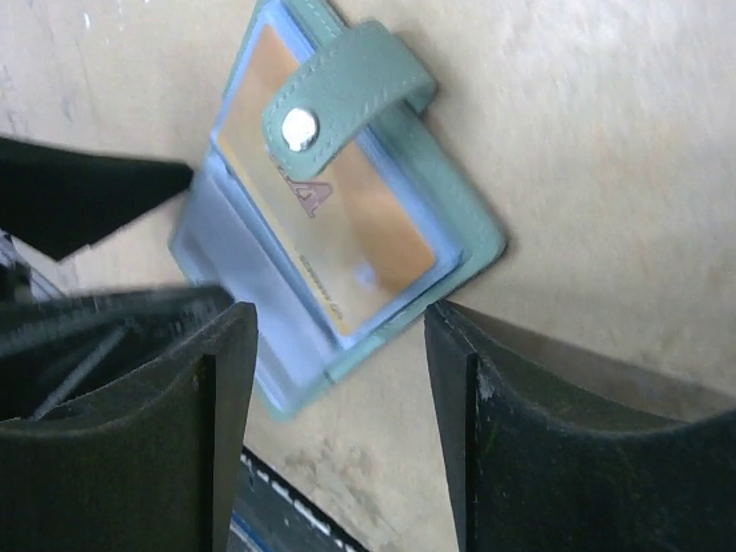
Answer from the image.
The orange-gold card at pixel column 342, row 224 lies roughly 2.6 cm from the fingertips.
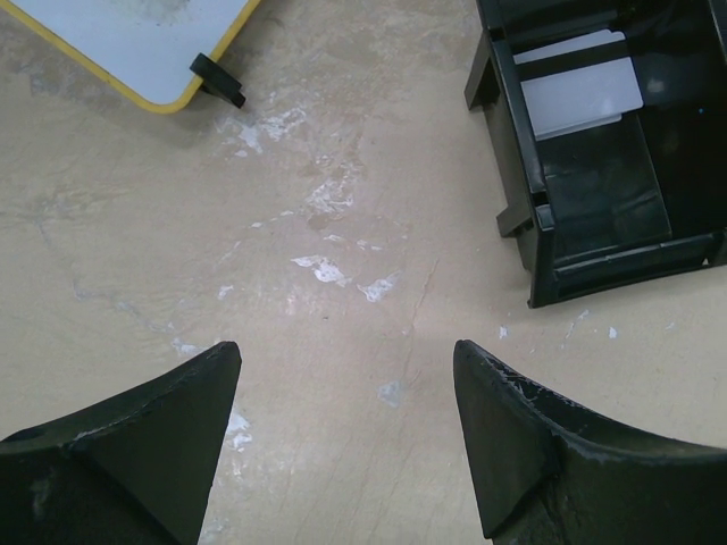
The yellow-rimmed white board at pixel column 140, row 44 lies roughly 24.9 cm from the fingertips.
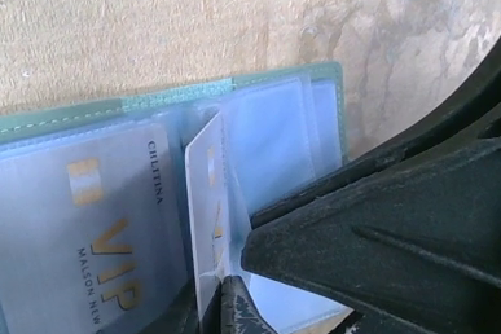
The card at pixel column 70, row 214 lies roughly 4.7 cm from the fingertips.
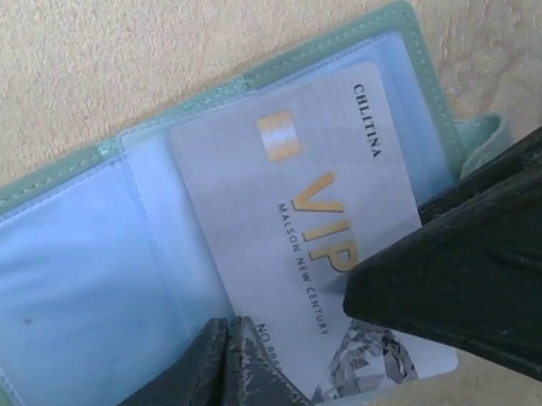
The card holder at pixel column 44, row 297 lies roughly 4.7 cm from the fingertips.
